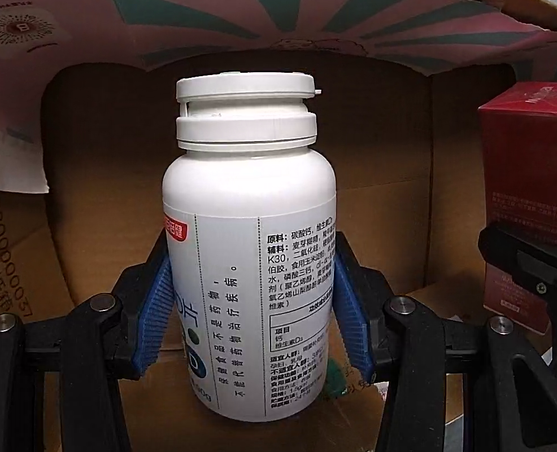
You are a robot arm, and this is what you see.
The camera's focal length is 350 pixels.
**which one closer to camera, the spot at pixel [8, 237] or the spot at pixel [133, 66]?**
spot at pixel [8, 237]

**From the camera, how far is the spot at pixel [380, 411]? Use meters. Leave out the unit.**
0.132

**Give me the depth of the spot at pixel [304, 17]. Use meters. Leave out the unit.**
0.100

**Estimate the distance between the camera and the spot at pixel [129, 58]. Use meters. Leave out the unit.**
0.118

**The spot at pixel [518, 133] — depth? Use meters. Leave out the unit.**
0.102

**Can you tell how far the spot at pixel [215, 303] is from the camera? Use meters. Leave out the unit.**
0.083

